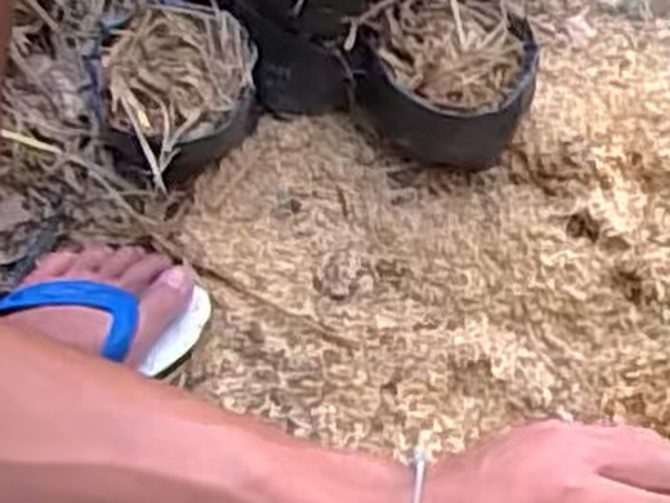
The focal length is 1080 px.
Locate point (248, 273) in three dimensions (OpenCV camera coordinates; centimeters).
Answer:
(-6.4, 1.6, 79.9)

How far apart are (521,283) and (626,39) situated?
10.07 inches

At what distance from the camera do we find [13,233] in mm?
802

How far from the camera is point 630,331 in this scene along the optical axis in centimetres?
72.8

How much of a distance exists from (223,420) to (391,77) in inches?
14.36

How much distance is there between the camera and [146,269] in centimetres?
78.0

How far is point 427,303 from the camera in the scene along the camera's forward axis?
2.652ft

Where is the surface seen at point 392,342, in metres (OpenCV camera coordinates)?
(0.042, 0.066, 0.794)

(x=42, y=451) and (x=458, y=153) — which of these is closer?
(x=42, y=451)

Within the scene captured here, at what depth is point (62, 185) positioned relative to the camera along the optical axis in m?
0.807

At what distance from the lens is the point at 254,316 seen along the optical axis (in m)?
0.787

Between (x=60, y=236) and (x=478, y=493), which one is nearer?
(x=478, y=493)

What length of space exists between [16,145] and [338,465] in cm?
43.7

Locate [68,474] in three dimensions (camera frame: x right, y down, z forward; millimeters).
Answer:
(-108, 90, 448)

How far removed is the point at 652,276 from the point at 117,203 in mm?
385

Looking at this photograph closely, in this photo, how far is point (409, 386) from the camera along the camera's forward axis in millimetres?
767

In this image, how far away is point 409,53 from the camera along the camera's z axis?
76.4cm

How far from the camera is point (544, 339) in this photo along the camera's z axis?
76.2 centimetres

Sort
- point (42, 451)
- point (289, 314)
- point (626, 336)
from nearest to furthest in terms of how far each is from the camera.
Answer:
point (42, 451), point (626, 336), point (289, 314)

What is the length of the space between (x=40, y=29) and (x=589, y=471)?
22.03 inches

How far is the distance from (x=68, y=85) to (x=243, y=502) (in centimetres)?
47.1

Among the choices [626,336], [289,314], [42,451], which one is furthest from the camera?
[289,314]
